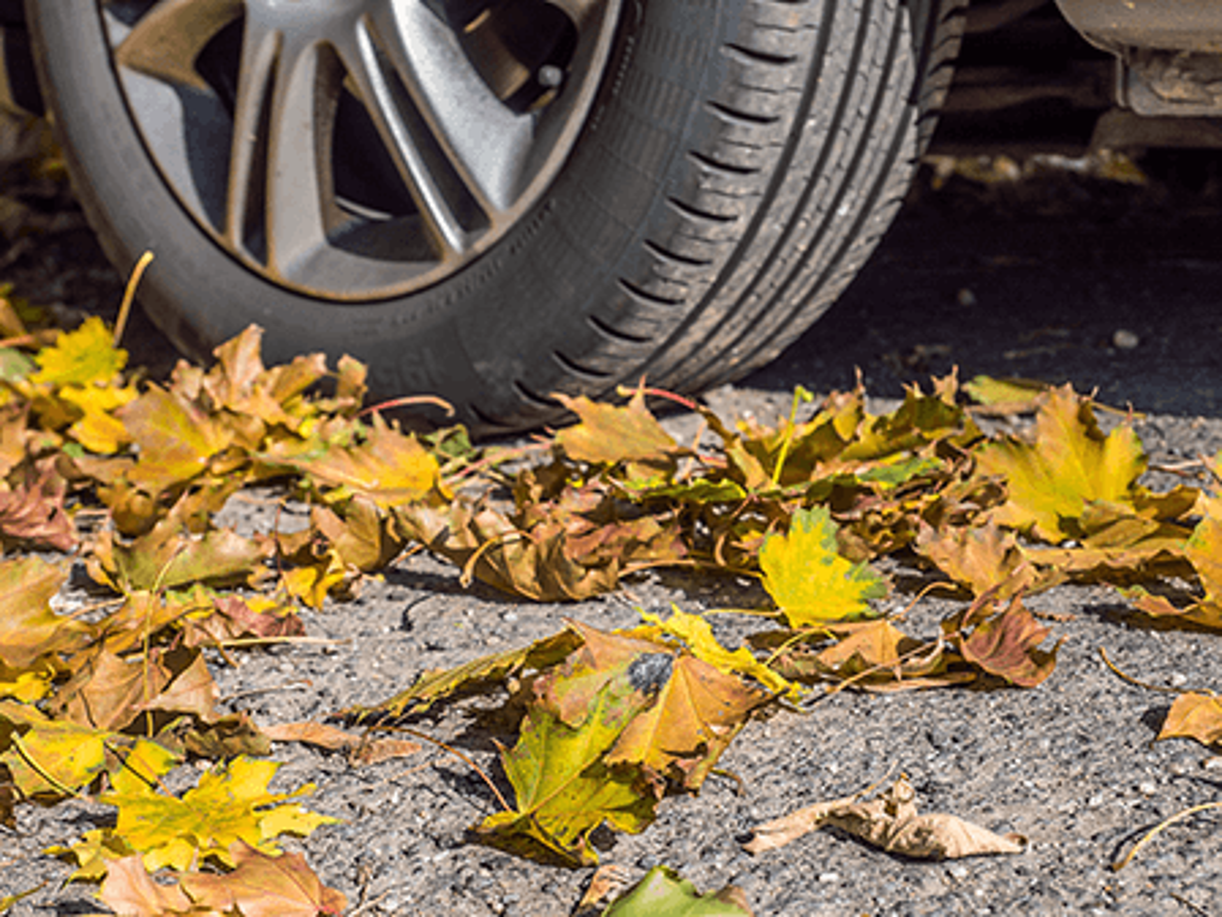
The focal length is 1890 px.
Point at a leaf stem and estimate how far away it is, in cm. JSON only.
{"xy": [453, 755], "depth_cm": 93.5}
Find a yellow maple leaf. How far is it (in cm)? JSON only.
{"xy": [208, 814], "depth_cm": 85.9}
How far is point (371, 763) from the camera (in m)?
0.932
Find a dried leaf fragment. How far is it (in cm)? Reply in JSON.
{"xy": [888, 828], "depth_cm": 84.4}
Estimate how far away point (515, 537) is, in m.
1.093
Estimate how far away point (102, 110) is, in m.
1.508
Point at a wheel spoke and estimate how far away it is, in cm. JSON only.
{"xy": [278, 151], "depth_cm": 139.7}
